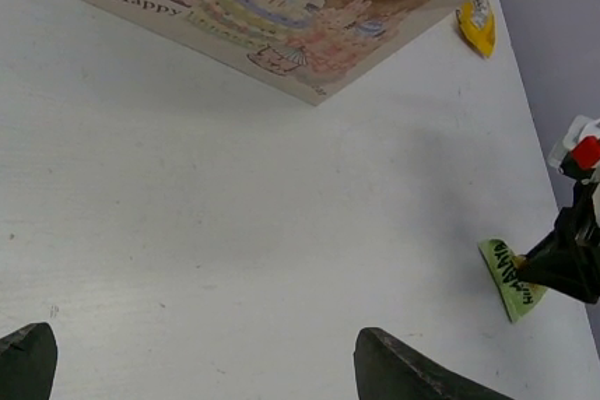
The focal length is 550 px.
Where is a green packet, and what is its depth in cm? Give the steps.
Position in the image: (519, 295)
Edge pixels: (500, 239), (530, 309)
Span in the image = √((530 - 500)² + (309 - 239)²) = 76 px
Actual span ≈ 7.7 cm
Depth = focal length × actual span / span in the image = 550 × 7.7 / 76 = 55.7 cm
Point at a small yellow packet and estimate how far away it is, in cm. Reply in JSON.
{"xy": [476, 18], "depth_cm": 62.2}
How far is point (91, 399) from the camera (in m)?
0.297
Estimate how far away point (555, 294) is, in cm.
62.9
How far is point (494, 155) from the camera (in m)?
0.615
